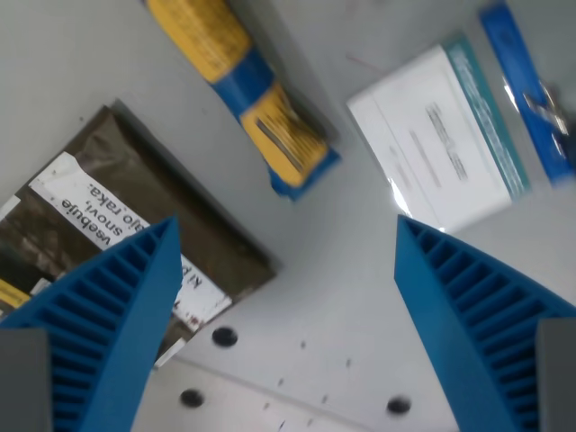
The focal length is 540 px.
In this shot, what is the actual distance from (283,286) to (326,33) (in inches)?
6.39

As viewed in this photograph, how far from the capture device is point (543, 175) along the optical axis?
0.33m

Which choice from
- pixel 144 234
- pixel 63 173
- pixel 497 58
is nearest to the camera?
pixel 144 234

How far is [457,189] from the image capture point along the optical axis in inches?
13.16

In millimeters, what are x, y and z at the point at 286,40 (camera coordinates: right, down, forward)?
(-2, -99, 299)

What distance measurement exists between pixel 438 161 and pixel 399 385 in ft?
0.56

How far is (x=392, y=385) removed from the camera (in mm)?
398

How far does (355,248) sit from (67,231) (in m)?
0.18

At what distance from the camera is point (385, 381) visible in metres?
0.40

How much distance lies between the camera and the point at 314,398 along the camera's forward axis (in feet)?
1.32

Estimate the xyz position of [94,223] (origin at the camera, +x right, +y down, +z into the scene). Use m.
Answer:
(-0.122, 0.001, 0.339)

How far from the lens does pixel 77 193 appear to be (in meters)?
0.33

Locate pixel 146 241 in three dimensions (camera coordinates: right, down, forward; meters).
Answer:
(-0.036, 0.005, 0.136)

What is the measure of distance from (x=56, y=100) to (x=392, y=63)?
19.1 cm

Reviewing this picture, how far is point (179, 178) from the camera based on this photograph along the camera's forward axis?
1.091ft

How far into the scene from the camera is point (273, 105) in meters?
0.28

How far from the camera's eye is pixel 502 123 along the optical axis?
12.50 inches

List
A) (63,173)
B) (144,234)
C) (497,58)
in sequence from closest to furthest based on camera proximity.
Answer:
(144,234) < (497,58) < (63,173)

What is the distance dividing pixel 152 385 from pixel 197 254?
119 millimetres

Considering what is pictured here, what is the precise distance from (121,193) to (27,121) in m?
0.07

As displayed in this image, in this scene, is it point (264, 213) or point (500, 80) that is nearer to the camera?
point (500, 80)

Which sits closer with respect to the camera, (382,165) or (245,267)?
(382,165)

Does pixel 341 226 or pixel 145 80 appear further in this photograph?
pixel 341 226
